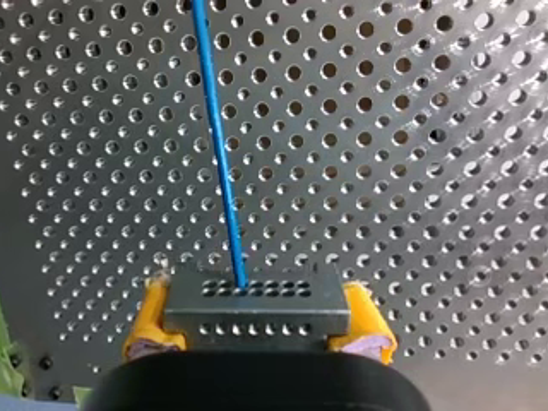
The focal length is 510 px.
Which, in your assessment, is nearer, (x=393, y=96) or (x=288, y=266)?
(x=393, y=96)

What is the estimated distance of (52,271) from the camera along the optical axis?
376 mm

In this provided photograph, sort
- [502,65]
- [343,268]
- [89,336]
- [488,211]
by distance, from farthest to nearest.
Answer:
1. [89,336]
2. [343,268]
3. [488,211]
4. [502,65]

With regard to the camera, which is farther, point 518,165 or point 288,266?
point 288,266

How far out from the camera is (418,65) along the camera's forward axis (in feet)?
0.95

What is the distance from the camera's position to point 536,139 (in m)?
0.29

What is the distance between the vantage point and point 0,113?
33.5cm

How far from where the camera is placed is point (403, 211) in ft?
1.05

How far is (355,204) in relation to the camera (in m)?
0.32

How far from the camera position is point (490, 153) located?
0.991 feet

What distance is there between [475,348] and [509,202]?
0.338 ft

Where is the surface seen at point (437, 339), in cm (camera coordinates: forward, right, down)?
(34.9, 10.9, 9.0)

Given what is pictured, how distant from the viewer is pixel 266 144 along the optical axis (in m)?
0.32

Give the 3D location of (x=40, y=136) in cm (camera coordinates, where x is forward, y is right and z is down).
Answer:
(33.9, -15.6, -4.6)

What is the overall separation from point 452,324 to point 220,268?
15.9 cm

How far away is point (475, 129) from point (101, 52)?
0.732ft
